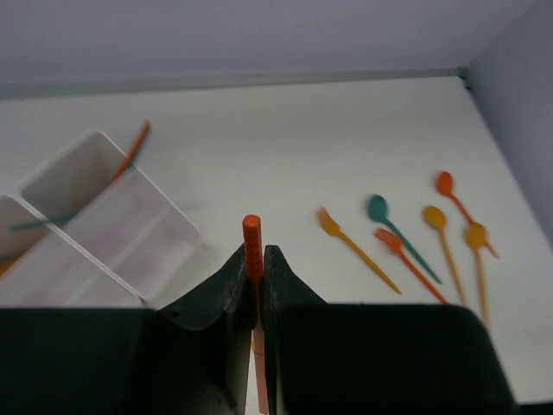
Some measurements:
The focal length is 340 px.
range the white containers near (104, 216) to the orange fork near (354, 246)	340 millimeters
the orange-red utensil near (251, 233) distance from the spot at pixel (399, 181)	531 millimeters
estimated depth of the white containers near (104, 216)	358 millimeters
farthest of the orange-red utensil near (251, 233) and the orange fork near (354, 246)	the orange fork
